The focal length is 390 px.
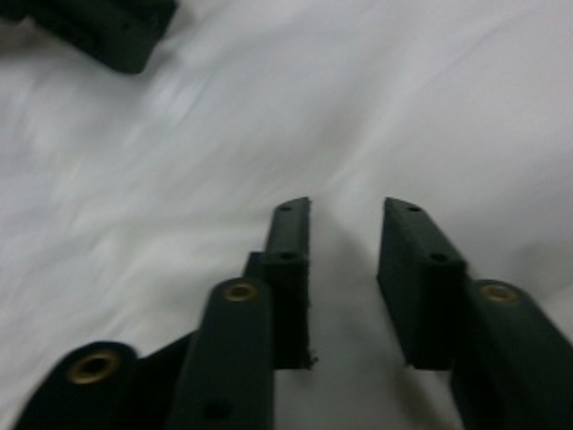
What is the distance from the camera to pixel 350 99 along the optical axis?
0.175 m

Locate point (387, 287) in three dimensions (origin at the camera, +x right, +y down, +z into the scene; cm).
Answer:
(2.6, 1.8, 9.8)

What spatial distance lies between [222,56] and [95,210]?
0.099 m

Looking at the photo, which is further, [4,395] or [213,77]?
[213,77]

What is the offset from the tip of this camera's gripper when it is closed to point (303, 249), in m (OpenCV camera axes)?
(-0.011, 0.001, -0.030)

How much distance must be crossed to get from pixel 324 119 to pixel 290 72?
35 mm

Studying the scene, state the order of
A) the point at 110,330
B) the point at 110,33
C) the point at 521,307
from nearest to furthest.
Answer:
the point at 521,307 < the point at 110,330 < the point at 110,33

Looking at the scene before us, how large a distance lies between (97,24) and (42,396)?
172mm

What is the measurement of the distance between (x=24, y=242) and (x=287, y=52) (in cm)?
14.6

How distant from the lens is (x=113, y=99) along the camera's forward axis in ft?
0.663

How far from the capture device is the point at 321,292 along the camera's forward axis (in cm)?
11.5

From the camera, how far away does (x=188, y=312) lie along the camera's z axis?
0.420ft

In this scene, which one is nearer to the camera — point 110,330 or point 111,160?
point 110,330

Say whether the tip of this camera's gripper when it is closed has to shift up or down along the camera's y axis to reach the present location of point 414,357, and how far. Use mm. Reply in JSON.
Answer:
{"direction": "down", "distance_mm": 23}

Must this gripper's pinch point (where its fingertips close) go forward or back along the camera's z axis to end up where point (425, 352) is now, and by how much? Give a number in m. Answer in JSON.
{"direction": "back", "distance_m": 0.035}

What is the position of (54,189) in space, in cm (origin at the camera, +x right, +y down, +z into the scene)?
(-10.2, -1.2, 17.7)

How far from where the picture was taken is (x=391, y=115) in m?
0.168

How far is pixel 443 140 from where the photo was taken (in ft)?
0.514

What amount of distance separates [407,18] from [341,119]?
0.234ft

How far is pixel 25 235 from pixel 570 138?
8.76 inches

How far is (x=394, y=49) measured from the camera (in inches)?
7.28

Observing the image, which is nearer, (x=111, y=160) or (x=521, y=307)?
(x=521, y=307)

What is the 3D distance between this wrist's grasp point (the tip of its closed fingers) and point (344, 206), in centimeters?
3.3

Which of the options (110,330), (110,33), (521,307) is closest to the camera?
(521,307)

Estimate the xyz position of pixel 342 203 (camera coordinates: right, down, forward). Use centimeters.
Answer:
(2.1, -0.4, 14.5)

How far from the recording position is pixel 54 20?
175 millimetres

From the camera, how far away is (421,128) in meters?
0.162
